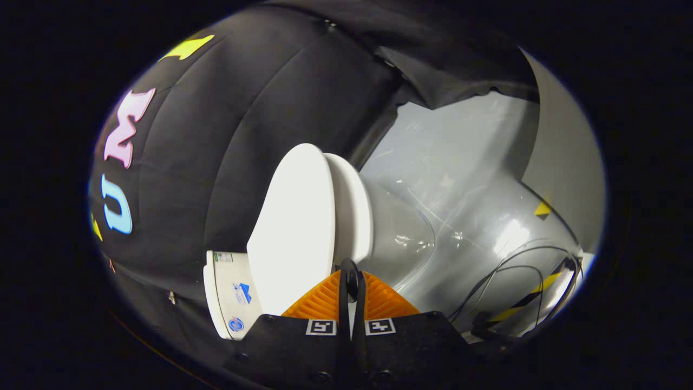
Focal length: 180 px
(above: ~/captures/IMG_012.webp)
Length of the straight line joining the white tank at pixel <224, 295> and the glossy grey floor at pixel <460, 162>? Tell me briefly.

Estimated: 86.3 cm.

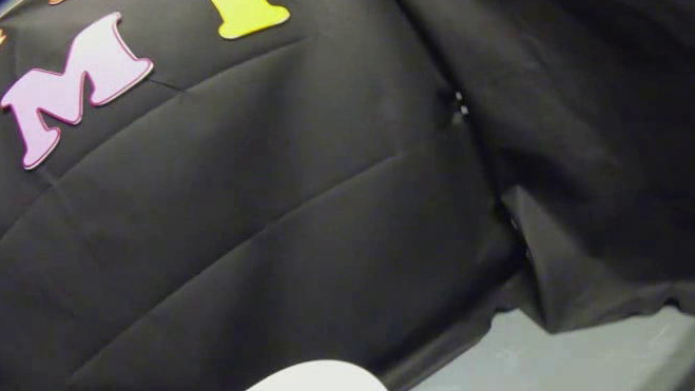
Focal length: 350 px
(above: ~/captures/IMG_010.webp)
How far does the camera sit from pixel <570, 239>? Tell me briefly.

That's 69.9 cm.

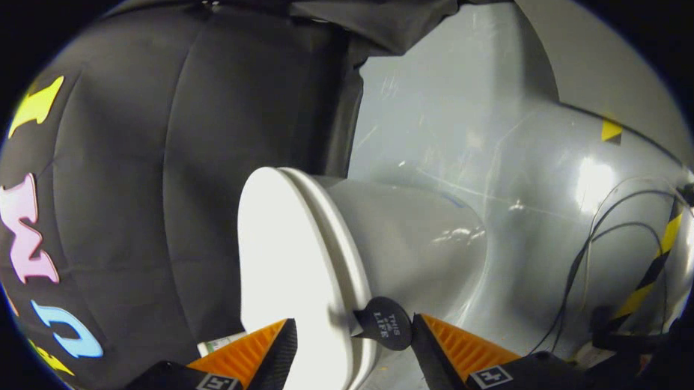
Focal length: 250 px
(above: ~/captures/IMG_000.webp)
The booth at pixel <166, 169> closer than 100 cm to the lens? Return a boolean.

true

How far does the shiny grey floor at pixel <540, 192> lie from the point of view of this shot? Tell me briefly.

Close to 36.7 cm.

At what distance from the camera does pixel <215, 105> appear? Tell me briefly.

Approximately 57.0 cm.

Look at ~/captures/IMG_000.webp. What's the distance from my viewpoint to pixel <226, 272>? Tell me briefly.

It's about 70.1 cm away.

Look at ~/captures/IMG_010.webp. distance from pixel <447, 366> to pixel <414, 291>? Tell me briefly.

roughly 25.7 cm

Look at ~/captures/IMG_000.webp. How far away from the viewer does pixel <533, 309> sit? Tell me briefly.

35.1 cm.

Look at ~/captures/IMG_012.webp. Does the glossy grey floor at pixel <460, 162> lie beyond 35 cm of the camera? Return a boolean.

true

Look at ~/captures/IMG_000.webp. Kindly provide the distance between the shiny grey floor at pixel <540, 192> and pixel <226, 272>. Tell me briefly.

Estimated: 89.5 cm.

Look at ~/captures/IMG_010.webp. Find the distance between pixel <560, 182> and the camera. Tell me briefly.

That's 66.7 cm.

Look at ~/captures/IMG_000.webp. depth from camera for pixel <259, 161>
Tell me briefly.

Somewhere near 70.5 cm.

